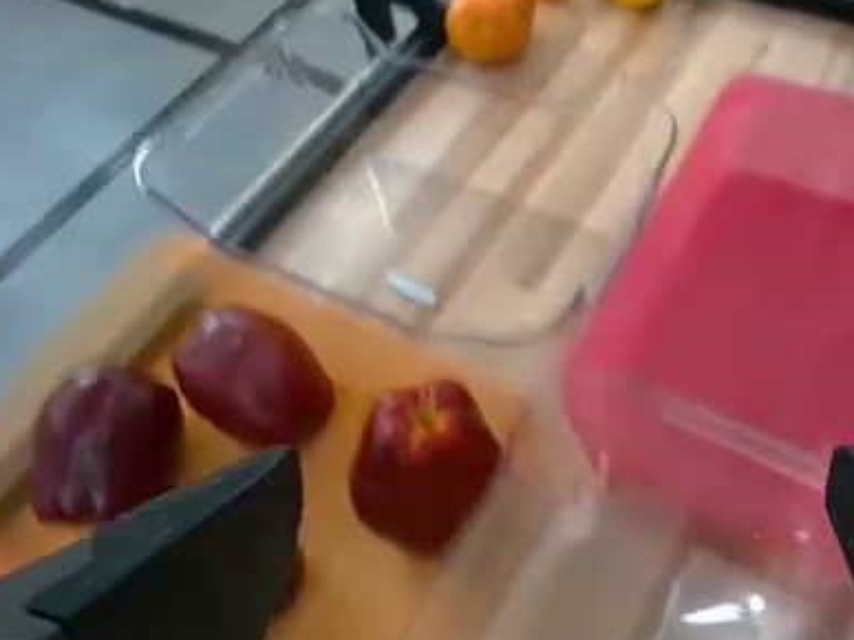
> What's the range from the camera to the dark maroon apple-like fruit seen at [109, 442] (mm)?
346 millimetres.
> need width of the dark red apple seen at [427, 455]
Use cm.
5.8 centimetres.
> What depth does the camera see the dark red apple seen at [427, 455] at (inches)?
11.7 inches.
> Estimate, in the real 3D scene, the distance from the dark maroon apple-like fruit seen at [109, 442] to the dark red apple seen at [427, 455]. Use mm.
168 millimetres.
